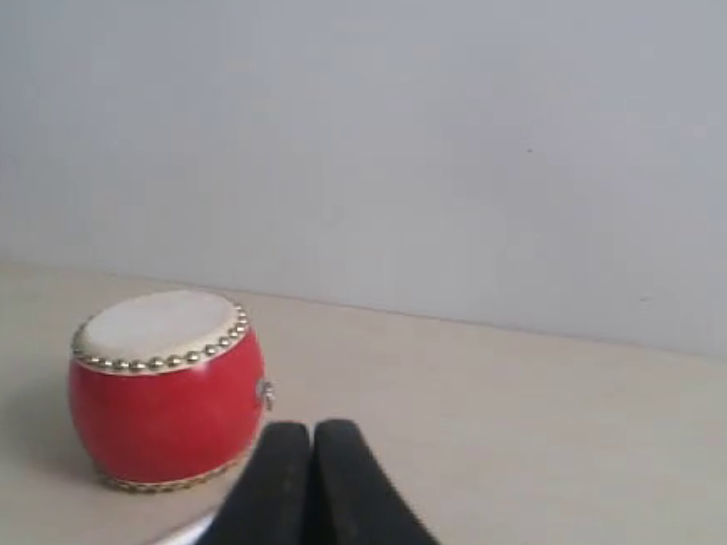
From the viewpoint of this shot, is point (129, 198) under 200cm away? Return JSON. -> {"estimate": true}
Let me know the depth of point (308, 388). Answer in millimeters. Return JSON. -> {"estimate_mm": 684}
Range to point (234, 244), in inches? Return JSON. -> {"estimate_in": 34.3}
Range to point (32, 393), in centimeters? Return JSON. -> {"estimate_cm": 71.0}
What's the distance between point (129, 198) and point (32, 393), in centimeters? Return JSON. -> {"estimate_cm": 28.0}
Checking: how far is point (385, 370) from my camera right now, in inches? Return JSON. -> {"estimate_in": 27.8}
